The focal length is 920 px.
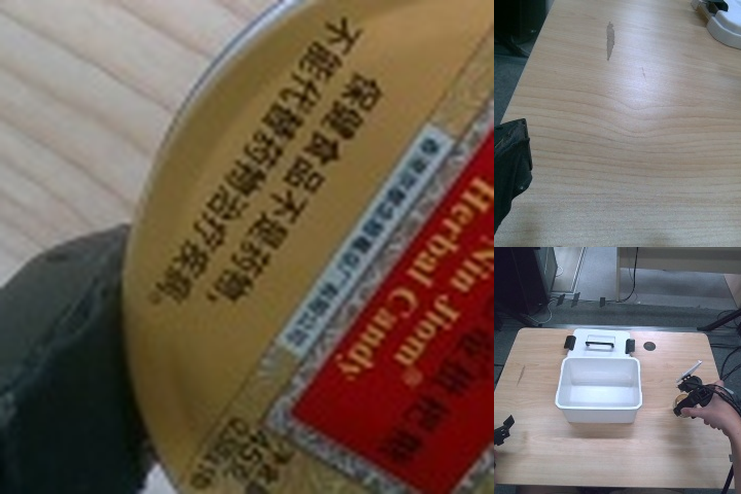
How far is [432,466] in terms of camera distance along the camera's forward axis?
3.27 inches

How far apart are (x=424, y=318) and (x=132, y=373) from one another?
0.028 m

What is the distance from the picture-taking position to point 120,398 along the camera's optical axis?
0.293 feet

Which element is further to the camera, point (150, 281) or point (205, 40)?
point (205, 40)

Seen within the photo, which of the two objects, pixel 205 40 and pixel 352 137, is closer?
pixel 352 137

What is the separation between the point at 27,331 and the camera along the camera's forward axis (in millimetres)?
79

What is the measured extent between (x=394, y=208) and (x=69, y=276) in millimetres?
32

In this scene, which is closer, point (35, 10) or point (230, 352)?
point (230, 352)

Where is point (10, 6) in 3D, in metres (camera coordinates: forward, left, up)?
(0.159, 0.038, 0.040)

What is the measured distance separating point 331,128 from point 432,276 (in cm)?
1.6

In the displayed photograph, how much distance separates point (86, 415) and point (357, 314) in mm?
24

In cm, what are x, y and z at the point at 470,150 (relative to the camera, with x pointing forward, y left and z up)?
(7.6, -1.9, 0.8)

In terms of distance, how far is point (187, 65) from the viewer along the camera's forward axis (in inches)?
6.13

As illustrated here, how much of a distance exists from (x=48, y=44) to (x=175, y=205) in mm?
86

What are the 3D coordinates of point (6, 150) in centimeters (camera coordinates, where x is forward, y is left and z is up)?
(16.3, 3.9, 1.6)

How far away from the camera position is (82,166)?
0.161 m

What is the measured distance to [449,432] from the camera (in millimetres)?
82

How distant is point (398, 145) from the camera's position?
7.7cm

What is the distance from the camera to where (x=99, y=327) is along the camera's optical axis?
0.275 ft

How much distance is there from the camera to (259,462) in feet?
0.284
